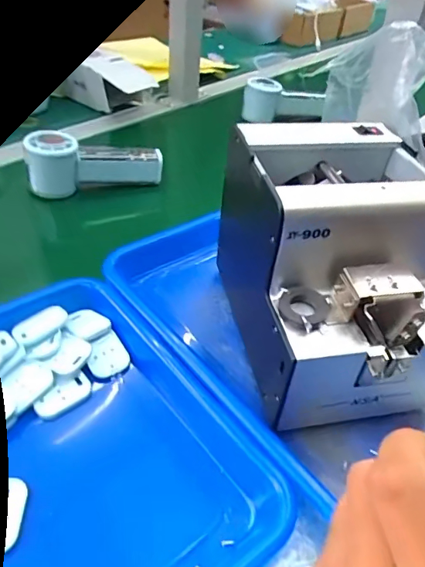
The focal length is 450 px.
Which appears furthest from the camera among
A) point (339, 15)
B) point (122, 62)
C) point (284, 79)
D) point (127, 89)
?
point (339, 15)

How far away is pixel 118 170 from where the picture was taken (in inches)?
20.96

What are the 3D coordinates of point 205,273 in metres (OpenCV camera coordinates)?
(-0.007, -0.010, 0.425)

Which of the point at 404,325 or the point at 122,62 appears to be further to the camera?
the point at 122,62

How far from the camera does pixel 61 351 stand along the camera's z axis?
0.325 meters

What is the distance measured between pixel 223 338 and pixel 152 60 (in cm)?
90.4

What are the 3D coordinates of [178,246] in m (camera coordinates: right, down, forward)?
(-0.033, -0.036, 0.436)

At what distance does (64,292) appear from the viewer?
364mm

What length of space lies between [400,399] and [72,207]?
16.62 inches

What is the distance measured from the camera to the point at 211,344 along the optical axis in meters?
0.360

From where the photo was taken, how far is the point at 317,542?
0.253 m

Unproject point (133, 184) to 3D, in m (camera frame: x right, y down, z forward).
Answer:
(-0.098, -0.122, 0.555)

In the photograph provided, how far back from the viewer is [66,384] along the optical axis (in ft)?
1.035

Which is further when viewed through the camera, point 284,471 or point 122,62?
point 122,62

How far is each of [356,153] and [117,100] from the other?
491 mm

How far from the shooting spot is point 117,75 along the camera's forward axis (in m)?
0.768

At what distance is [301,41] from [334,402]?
118.2 cm

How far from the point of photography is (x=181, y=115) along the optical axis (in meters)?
0.826

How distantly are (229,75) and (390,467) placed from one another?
92.3cm

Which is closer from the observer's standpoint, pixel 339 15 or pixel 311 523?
pixel 311 523

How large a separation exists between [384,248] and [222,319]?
14.7cm

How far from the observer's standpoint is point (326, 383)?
0.901ft

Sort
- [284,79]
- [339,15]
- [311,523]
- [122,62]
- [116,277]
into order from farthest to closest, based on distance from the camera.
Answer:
[339,15] > [284,79] > [122,62] > [116,277] > [311,523]
